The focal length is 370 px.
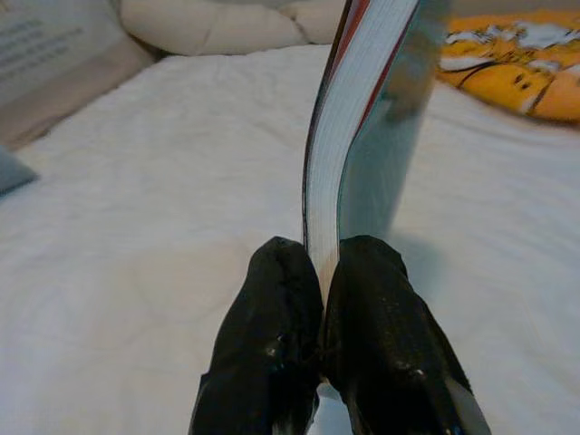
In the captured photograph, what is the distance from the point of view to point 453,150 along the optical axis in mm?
481

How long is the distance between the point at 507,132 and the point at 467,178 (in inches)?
5.41

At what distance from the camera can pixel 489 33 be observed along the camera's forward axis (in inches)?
33.93

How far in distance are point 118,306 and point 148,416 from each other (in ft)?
0.365

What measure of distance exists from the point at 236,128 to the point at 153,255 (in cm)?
31.1

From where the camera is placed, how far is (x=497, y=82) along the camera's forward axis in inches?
22.55

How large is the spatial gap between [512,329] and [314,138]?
0.267 meters

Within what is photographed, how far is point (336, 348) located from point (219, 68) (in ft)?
3.141

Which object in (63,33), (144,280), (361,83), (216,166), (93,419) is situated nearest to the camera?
(361,83)

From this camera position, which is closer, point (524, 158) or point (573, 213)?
point (573, 213)

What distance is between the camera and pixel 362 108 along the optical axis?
79 millimetres

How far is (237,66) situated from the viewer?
0.910m

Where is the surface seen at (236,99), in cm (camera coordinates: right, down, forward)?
(-11.0, -23.0, 74.0)

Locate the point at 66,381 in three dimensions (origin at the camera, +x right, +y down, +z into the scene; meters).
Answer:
(-0.169, 0.126, 0.275)

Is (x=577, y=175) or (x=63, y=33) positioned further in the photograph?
(x=63, y=33)

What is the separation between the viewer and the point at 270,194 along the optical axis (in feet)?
1.465

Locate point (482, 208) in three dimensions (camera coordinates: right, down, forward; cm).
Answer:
(20.1, -0.5, 38.1)

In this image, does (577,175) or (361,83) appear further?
(577,175)

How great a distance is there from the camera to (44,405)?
26.2 cm

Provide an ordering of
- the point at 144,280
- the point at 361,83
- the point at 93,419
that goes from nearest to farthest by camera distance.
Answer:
the point at 361,83 → the point at 93,419 → the point at 144,280

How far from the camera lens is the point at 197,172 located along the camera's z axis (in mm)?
511

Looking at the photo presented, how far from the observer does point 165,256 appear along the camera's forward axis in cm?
37.3

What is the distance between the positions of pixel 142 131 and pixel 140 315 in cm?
43.2
